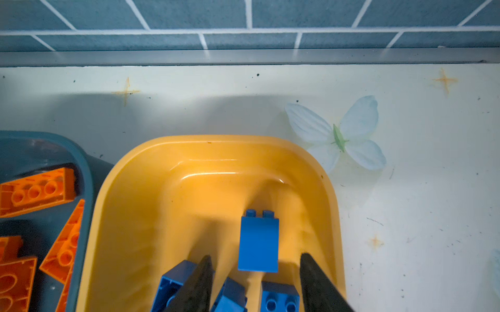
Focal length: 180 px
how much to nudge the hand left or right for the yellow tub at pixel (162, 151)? left 2.7 inches
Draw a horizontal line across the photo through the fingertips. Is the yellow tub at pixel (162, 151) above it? yes
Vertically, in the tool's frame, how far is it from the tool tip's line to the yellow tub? up 1.4 inches
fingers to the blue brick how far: 1.9 inches
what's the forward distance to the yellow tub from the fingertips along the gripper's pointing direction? 2.4 inches
